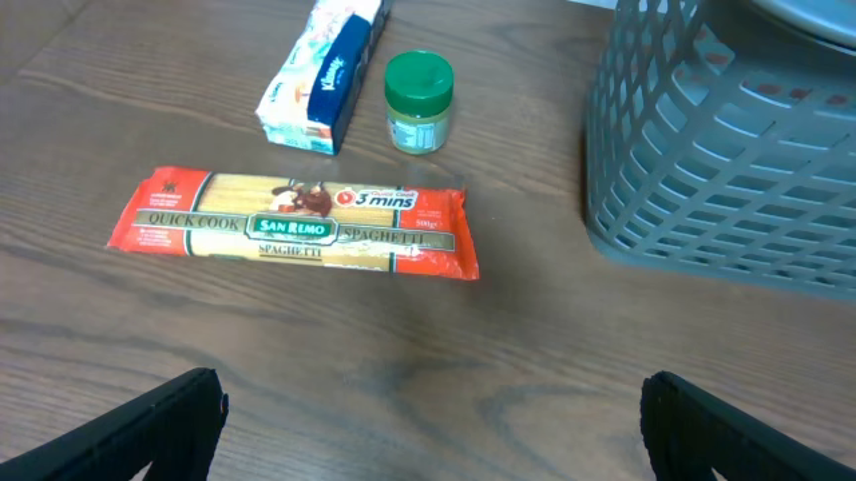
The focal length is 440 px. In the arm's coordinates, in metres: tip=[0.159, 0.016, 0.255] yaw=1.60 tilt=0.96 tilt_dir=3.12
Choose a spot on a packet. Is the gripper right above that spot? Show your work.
Packet: pixel (201, 213)
Going straight down, the gripper lands at: (405, 453)
Gap right in the image: about -0.189 m
Gap up in the image: about 0.188 m
Image right, in the arm's axes = (cos(yaw), sin(yaw)) = (cos(1.60), sin(1.60)) = (-0.029, 1.000)
Image up, in the arm's axes = (-sin(yaw), cos(yaw)) = (-1.000, -0.029)
Move = gap right * image right + gap up * image up = -0.189 * (-0.029, 1.000) + 0.188 * (-1.000, -0.029) = (-0.183, -0.194) m
Target = tip + move = (0.159, 0.016) + (-0.183, -0.194) = (-0.024, -0.178) m
Distance to move = sqrt((-0.183)^2 + (-0.194)^2) = 0.267 m
Lined up (within 0.02 m)? 0.267 >= 0.02, so no
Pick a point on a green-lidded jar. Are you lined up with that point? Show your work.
Green-lidded jar: pixel (420, 74)
Going straight down, the gripper lands at: (405, 453)
Gap right in the image: about 0.001 m
Gap up in the image: about 0.314 m
Image right, in the arm's axes = (cos(yaw), sin(yaw)) = (cos(1.60), sin(1.60)) = (-0.029, 1.000)
Image up, in the arm's axes = (-sin(yaw), cos(yaw)) = (-1.000, -0.029)
Move = gap right * image right + gap up * image up = 0.001 * (-0.029, 1.000) + 0.314 * (-1.000, -0.029) = (-0.314, -0.008) m
Target = tip + move = (0.159, 0.016) + (-0.314, -0.008) = (-0.155, 0.008) m
Distance to move = sqrt((-0.314)^2 + (-0.008)^2) = 0.314 m
Lined up (within 0.02 m)? 0.314 >= 0.02, so no
